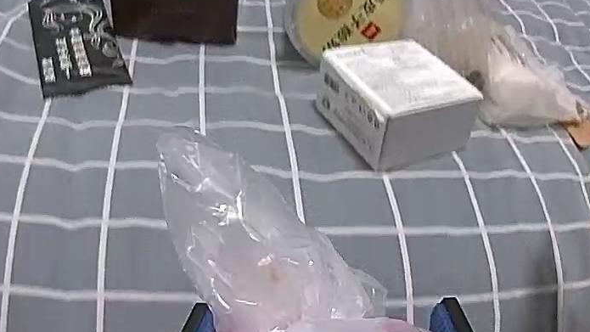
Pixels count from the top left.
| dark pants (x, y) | not in this picture |
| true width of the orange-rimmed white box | not in view |
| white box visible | yes |
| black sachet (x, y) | (x=74, y=43) |
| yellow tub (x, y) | (x=350, y=5) |
